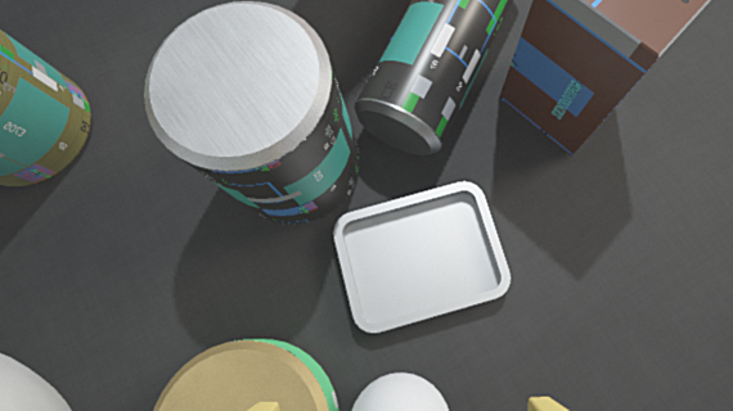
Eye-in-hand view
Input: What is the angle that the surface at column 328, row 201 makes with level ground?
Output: 90 degrees.
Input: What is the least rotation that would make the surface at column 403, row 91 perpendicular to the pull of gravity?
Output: 0 degrees.
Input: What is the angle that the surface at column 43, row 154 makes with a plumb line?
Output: 0 degrees.
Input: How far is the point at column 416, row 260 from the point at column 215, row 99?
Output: 5 inches.
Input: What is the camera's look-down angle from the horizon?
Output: 75 degrees.
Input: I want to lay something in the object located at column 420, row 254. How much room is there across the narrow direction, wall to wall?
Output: 2 inches.
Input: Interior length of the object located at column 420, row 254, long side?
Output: 3 inches.
